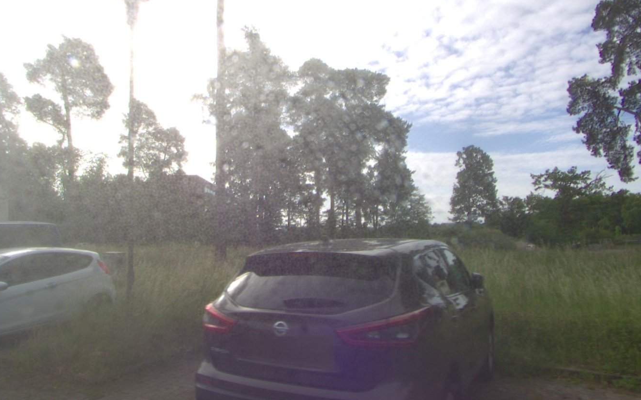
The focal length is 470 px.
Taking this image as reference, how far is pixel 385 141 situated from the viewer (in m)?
51.2

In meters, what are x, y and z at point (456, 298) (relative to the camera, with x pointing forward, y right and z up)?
(3.87, 1.07, -0.76)

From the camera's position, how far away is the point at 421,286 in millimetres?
3148

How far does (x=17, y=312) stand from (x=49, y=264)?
2218 millimetres

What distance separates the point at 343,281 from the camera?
364 centimetres

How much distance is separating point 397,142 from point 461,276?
43620mm

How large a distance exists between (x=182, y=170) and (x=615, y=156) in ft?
160

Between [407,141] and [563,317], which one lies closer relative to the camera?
[563,317]

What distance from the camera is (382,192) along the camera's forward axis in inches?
1896

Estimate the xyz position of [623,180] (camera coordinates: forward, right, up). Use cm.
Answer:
(4143, 2409, 137)

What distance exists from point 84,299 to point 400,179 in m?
45.5

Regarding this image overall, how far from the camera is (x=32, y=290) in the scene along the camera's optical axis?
6.86 m

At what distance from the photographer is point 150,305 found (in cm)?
673

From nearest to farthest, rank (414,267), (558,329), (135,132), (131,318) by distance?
(414,267) < (131,318) < (558,329) < (135,132)

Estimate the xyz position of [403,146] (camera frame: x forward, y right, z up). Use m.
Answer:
(49.26, 8.16, 5.09)

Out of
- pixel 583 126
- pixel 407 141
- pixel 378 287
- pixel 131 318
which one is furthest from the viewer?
pixel 407 141

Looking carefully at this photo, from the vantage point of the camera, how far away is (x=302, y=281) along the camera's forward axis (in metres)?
3.73

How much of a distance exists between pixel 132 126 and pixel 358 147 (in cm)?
4401

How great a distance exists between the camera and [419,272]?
10.8 feet

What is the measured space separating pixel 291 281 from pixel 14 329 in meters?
5.36

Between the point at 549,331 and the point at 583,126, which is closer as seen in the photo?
the point at 549,331

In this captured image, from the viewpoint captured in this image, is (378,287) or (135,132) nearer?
(378,287)

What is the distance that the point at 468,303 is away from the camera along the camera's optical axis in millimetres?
4057
